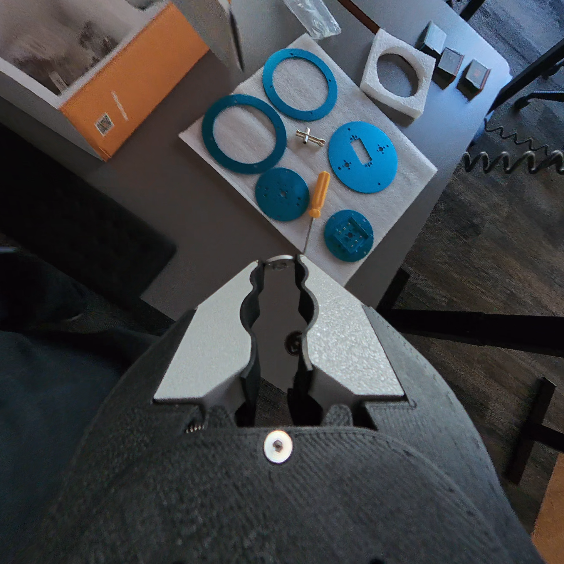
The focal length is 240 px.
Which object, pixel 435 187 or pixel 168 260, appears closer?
pixel 168 260

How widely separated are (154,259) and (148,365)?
0.251 meters

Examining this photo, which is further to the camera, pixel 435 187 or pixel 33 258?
pixel 33 258

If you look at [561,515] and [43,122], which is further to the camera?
[561,515]

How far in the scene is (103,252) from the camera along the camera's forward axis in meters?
0.277

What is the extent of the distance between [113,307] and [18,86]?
839 millimetres

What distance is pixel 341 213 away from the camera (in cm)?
35.7

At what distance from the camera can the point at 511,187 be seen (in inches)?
54.30

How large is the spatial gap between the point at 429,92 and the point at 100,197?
55.8 centimetres

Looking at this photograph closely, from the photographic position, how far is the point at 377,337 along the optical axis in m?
0.082

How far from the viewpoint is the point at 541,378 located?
1.294m

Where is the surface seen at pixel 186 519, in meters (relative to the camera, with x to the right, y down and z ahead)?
(-0.016, 0.041, 0.041)

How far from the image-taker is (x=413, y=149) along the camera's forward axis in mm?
404

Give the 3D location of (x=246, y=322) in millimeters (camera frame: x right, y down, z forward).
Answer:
(-15, 17, 99)

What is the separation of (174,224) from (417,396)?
1.074 feet

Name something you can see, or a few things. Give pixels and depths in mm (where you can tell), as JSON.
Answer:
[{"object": "small silver disc", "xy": [279, 259], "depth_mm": 141}, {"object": "orange box", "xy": [134, 82], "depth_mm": 269}, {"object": "clear plastic bag", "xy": [314, 18]}, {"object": "orange-handled screwdriver", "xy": [319, 194], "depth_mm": 342}, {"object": "small drilled blue disc", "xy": [281, 194], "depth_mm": 346}]

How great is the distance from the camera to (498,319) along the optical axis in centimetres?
59.3

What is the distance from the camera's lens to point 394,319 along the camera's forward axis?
957mm
